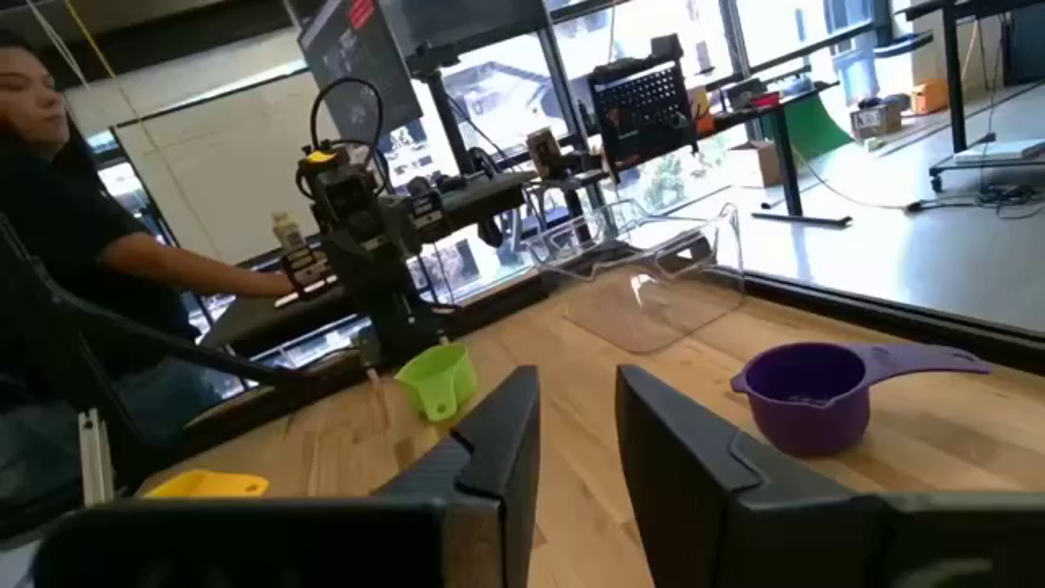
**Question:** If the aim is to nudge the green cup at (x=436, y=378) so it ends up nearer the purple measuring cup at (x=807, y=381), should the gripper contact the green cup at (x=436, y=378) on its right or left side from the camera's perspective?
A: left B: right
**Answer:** A

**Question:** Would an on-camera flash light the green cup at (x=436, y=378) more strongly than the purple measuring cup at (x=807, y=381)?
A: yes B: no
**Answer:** B

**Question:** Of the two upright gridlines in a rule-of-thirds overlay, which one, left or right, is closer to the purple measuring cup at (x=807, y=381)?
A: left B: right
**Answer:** B

